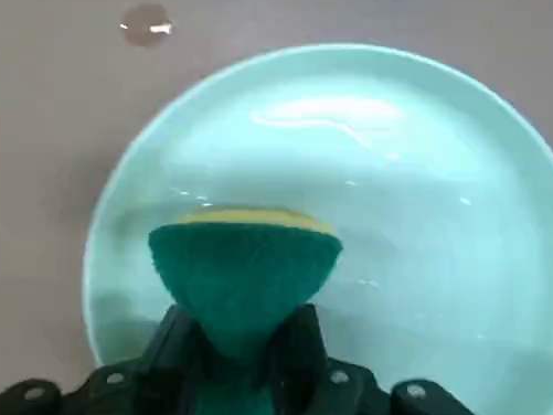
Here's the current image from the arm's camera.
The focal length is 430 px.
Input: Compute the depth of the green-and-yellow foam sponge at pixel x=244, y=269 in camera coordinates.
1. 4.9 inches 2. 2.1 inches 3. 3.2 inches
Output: 1.
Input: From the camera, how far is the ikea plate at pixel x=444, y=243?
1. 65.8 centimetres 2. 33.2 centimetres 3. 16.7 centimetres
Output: 3.
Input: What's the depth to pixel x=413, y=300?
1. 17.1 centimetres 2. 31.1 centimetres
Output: 1.
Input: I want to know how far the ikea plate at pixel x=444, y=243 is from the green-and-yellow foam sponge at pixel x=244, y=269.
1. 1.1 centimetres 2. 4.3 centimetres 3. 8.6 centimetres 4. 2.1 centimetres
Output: 3.
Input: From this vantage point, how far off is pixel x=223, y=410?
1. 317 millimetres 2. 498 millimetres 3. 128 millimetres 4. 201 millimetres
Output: 3.
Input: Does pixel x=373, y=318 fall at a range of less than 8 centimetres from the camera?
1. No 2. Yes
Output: 1.
